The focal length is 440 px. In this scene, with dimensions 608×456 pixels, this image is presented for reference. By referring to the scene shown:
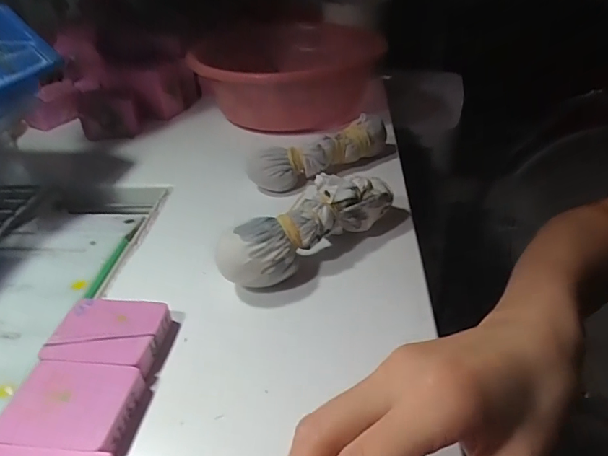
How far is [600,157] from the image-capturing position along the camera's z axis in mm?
871

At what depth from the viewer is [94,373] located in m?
0.28

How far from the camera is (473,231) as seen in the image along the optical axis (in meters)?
0.91

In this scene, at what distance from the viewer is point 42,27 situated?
3.594 feet

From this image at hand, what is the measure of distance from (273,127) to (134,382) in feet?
1.39

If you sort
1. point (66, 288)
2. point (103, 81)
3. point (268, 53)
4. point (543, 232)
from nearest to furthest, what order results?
point (543, 232)
point (66, 288)
point (103, 81)
point (268, 53)

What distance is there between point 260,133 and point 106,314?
1.093ft

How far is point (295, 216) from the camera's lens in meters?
0.35

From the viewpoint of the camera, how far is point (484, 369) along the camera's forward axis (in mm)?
157

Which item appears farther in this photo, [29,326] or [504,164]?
[504,164]

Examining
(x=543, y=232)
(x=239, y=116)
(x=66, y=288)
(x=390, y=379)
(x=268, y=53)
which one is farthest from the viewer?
(x=268, y=53)

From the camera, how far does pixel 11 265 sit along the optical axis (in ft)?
1.25

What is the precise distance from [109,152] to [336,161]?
0.977 feet

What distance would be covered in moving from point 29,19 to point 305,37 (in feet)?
2.77

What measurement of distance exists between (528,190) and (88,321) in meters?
0.85

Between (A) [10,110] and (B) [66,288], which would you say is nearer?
(B) [66,288]

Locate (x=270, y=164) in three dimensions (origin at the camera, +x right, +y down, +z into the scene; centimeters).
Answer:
(-3.4, -6.3, 44.4)

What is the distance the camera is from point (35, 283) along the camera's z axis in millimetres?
362

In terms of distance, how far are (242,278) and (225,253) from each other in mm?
23

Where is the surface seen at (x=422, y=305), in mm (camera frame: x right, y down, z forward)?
(113, 74, 424)

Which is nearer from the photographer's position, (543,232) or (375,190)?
(543,232)

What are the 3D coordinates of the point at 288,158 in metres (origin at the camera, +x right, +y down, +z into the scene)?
(-0.016, -0.072, 0.459)

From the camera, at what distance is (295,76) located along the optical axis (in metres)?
0.49
